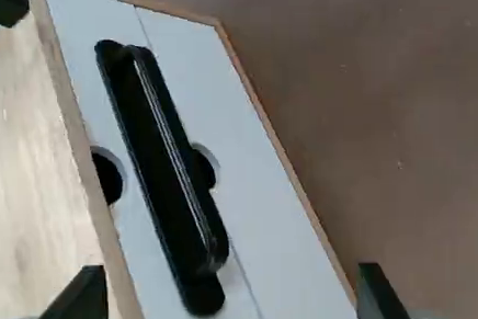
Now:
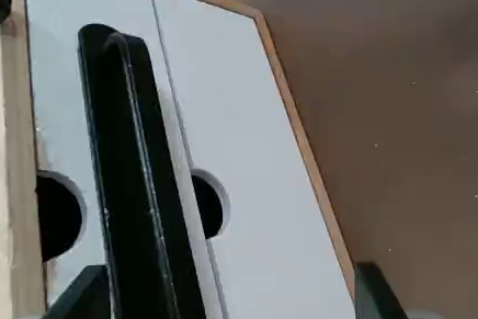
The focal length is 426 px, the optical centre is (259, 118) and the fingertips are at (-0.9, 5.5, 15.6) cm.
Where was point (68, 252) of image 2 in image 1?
[120, 200]
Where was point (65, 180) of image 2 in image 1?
[108, 154]
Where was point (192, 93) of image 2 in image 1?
[181, 89]
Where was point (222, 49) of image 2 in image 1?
[195, 54]
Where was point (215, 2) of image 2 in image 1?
[184, 16]
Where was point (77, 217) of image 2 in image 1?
[119, 179]
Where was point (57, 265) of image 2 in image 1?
[116, 208]
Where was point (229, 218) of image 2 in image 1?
[220, 176]
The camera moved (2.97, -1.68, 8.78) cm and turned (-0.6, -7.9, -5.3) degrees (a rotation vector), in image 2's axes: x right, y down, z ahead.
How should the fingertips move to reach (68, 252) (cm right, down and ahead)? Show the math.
Same point in image 1: (120, 200)
Lens distortion: small
With the camera's turn undone = (120, 200) rotated by (0.6, 7.9, 5.3) degrees = (176, 183)
Parallax in x = 176 − 68 = 108 px
Pixels from centre = 176 − 259 = -83 px
Depth = (focal length × move right − pixels from centre × move ahead) ÷ parallax = (426 × 2.97 − (-83) × 8.78) ÷ 108 = (1265.22 − (-728.74)) ÷ 108 = 1993.96 ÷ 108 = 18.5 cm
Right of the camera = (x − centre x) × depth ÷ focal length = (68 − 259) × 18.5 ÷ 426 = -8.3 cm
Down from the camera = (y − centre y) × depth ÷ focal length = (252 − 118) × 18.5 ÷ 426 = 5.8 cm
Offset = (right, down, depth) − fingertips = (-8.3, 5.8, 18.5) − (-0.9, 5.5, 15.6) = (-7.4, 0.3, 2.9) cm
Is that point where the fingertips would close? no
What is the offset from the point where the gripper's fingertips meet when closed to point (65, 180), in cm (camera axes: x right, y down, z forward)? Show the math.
Same point in image 1: (108, 154)
Lens distortion: small
With the camera's turn undone = (108, 154) rotated by (0.6, 7.9, 5.3) degrees = (169, 137)
Parallax in x = 169 − 65 = 104 px
Pixels from centre = 169 − 259 = -90 px
Depth = (focal length × move right − pixels from centre × move ahead) ÷ parallax = (426 × 2.97 − (-90) × 8.78) ÷ 104 = (1265.22 − (-790.2)) ÷ 104 = 2055.42 ÷ 104 = 19.8 cm
Right of the camera = (x − centre x) × depth ÷ focal length = (65 − 259) × 19.8 ÷ 426 = -9.0 cm
Down from the camera = (y − centre y) × depth ÷ focal length = (180 − 118) × 19.8 ÷ 426 = 2.9 cm
Offset = (right, down, depth) − fingertips = (-9.0, 2.9, 19.8) − (-0.9, 5.5, 15.6) = (-8.1, -2.6, 4.2) cm
Is that point where the fingertips would close? no
